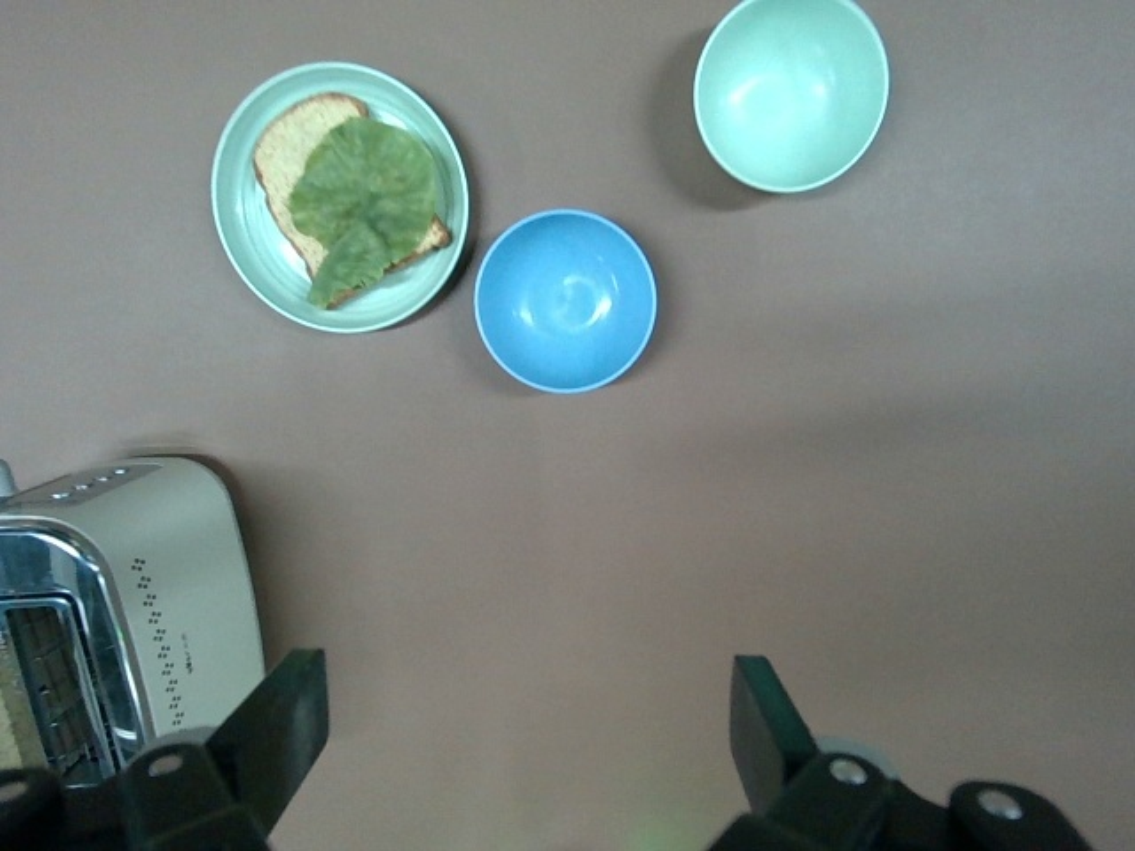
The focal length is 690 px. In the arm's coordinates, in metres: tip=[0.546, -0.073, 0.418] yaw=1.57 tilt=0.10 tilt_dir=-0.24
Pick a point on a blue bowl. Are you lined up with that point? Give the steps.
Blue bowl: pixel (564, 300)
Where the gripper would land: (572, 416)
Error right in the picture ≈ -0.004 m
Error up in the picture ≈ 0.097 m
Picture right, in the arm's axes = (cos(yaw), sin(yaw)) = (cos(1.57), sin(1.57)) = (0.001, 1.000)
Picture up, in the arm's axes = (-sin(yaw), cos(yaw)) = (-1.000, 0.001)
Move = error right × picture right + error up × picture up = -0.004 × (0.001, 1.000) + 0.097 × (-1.000, 0.001) = (-0.097, -0.004) m
New position = tip + move = (0.546, -0.073) + (-0.097, -0.004) = (0.449, -0.077) m
Length of the move = √((-0.097)² + (-0.004)²) = 0.097 m
Lined up (within 0.02 m)? 0.097 ≥ 0.02, so no
